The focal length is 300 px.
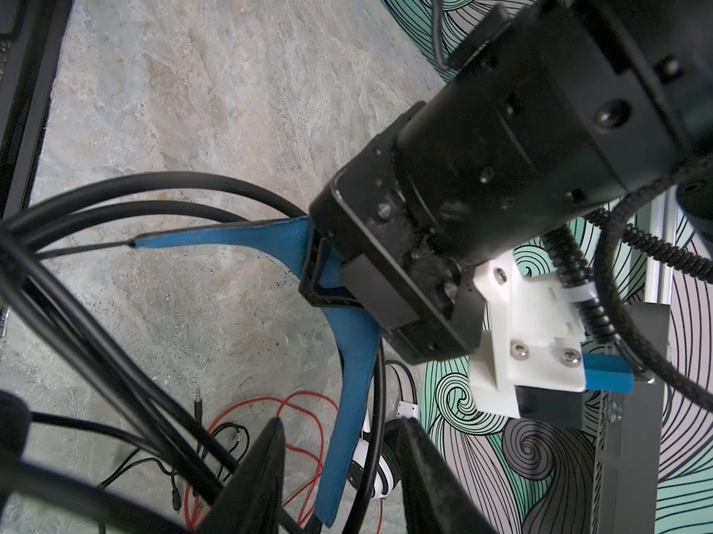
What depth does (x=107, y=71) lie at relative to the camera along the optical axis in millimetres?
273

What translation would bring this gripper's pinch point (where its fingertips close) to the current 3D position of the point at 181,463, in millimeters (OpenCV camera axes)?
(-47, 6, -6)

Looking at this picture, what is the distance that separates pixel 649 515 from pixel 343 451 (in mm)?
474

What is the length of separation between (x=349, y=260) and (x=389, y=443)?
1.928ft

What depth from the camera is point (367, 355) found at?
155 millimetres

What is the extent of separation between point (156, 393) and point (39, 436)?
29.1 cm

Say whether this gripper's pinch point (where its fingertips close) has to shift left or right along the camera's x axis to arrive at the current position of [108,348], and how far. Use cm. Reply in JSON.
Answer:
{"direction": "left", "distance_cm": 6.9}

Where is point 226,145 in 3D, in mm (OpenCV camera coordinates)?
(-160, -140, 360)

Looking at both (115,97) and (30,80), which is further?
(115,97)

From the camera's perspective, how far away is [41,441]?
256 mm

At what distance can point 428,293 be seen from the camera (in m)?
0.09

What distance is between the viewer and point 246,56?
0.37 metres

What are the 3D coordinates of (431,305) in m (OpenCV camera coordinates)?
(0.021, 0.010, 0.088)

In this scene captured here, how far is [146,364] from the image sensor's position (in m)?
0.31

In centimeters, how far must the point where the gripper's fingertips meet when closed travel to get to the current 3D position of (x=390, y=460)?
47.0

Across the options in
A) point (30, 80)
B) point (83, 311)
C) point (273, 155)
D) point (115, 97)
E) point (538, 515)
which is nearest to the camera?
point (83, 311)

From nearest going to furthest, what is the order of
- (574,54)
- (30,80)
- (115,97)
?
(574,54) → (30,80) → (115,97)

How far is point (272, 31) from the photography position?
39.5cm

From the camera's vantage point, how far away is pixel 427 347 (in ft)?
0.32

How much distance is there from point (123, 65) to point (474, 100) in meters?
0.36

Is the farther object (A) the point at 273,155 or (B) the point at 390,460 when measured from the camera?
(B) the point at 390,460

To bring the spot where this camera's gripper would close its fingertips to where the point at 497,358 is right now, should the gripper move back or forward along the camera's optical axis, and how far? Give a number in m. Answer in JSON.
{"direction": "forward", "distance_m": 0.038}

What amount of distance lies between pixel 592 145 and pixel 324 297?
12.9cm

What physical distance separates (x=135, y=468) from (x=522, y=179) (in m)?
0.42

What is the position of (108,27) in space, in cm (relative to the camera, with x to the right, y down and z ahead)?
(-23.6, -21.4, 27.2)

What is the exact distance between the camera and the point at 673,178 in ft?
0.26

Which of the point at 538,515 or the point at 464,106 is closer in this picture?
the point at 464,106
